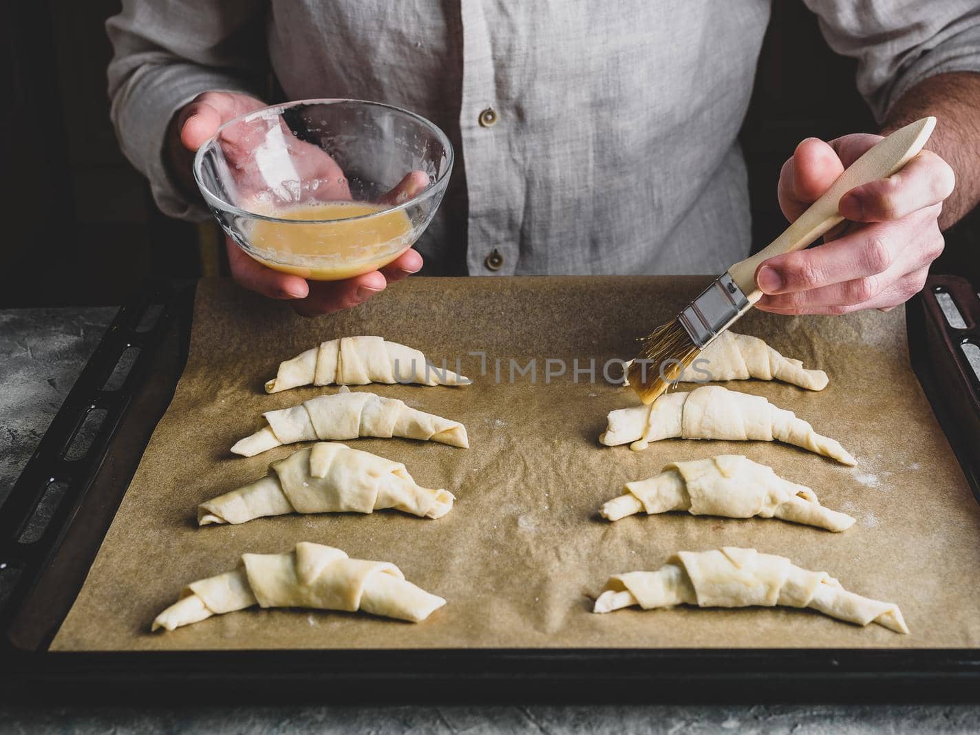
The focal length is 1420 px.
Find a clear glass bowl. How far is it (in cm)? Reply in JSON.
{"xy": [324, 183], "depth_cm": 72.6}
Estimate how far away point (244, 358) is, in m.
0.76
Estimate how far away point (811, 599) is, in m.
0.60
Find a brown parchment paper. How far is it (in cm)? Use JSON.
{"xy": [545, 485], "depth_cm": 67.4}
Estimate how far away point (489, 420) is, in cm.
71.6
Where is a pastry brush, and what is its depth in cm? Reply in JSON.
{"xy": [742, 275], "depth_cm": 65.9}
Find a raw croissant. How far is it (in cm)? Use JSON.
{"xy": [742, 588], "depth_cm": 59.8}
